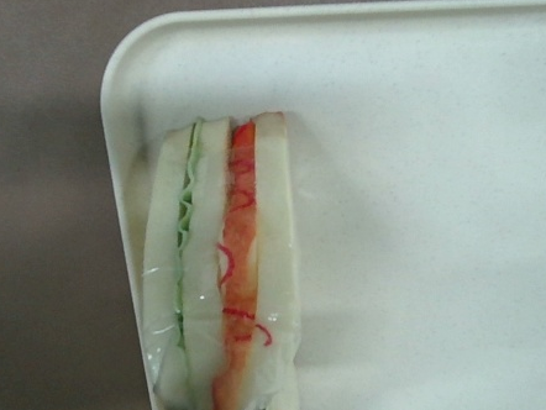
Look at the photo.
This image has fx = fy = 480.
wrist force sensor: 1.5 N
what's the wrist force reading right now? 1.5 N
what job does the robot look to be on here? Probably picking or placing packaged food
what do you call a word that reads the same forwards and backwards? It's called a palindrome.
Estimate the camera's range to the surface at x=62, y=112. Tell me briefly. 18.4 cm or so.
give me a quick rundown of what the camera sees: A wrapped sandwich with green and reddish-orange fillings stands near the left side of a white tray with a rounded corner and raised rim. The tray sits on a plain brownish-grey surface. Nothing else is on the visible part of the tray.
